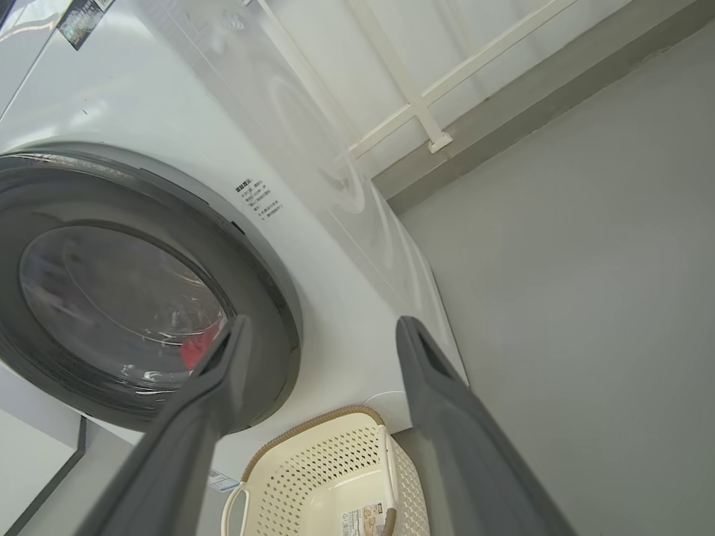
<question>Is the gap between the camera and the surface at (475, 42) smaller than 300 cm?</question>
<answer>Yes.</answer>
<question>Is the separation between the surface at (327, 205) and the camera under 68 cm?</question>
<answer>Yes.</answer>
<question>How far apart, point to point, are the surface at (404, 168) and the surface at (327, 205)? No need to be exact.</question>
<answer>86 cm.</answer>
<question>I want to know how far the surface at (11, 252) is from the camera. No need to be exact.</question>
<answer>38 cm.</answer>
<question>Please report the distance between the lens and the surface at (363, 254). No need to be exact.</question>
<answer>46 cm.</answer>
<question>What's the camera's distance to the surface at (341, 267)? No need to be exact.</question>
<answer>43 cm.</answer>
